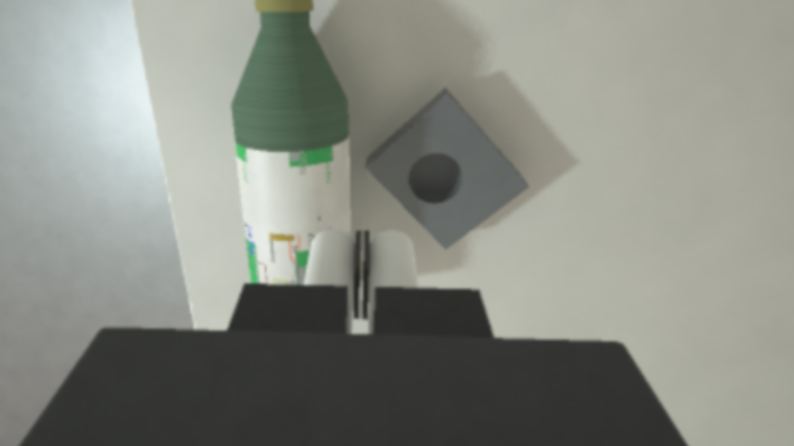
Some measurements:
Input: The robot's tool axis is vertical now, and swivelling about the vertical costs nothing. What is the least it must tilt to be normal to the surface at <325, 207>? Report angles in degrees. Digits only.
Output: 42
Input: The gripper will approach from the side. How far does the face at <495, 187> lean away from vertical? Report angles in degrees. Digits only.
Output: 90
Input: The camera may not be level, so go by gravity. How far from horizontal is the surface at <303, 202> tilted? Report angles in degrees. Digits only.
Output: 19
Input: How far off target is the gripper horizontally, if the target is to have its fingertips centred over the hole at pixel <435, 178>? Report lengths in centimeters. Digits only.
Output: 5
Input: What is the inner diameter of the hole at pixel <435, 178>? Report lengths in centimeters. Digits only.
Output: 3
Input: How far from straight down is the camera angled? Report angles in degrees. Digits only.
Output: 25
